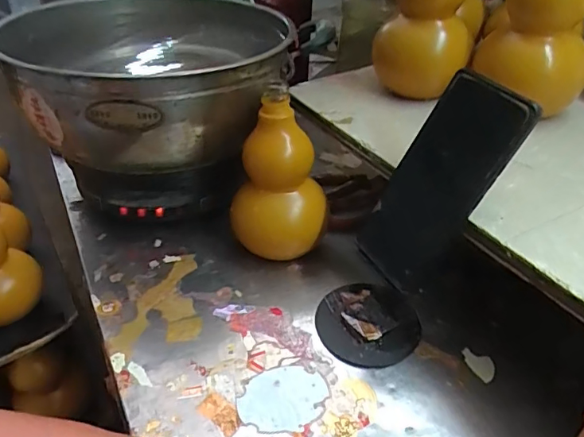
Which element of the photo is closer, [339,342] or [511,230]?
[511,230]

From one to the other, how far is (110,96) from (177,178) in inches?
4.80

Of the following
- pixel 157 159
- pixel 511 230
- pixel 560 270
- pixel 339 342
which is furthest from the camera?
pixel 157 159

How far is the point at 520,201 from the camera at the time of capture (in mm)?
381

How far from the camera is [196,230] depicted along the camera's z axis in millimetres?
555

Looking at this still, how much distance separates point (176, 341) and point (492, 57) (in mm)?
390

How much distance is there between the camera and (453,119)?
373 millimetres

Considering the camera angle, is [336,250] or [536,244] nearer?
[536,244]

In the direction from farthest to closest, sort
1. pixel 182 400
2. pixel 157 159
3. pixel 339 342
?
1. pixel 157 159
2. pixel 339 342
3. pixel 182 400

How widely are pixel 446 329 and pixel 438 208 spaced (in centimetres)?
13.2

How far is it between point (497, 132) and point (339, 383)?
22.7 cm

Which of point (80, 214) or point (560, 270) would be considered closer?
point (560, 270)

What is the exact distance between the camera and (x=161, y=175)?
0.51 metres

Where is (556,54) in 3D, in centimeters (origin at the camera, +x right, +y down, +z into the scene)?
(23.7, -14.7, 45.0)

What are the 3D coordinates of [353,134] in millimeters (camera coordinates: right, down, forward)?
(58, -79, 472)

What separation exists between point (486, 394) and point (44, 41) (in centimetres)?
63.3

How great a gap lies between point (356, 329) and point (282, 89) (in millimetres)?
224

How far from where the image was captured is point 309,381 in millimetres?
407

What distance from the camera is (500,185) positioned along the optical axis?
39.8 centimetres

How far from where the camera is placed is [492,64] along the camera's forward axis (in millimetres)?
473

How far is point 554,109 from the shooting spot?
0.47 m

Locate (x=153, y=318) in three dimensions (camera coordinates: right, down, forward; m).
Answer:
(-0.125, 0.091, 0.456)

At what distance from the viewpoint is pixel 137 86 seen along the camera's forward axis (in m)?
0.42
